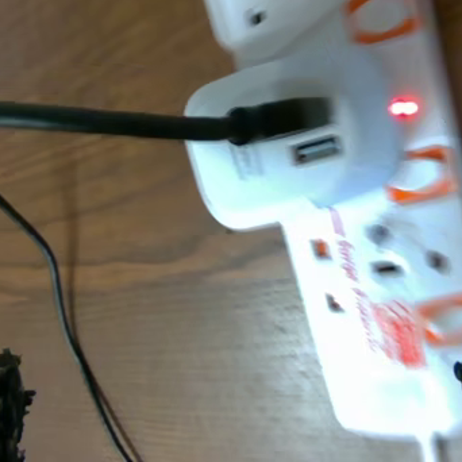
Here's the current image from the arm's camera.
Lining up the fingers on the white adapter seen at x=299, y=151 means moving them 0.02 metres right and 0.03 metres up.
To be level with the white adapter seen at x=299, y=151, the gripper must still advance 0.05 metres.
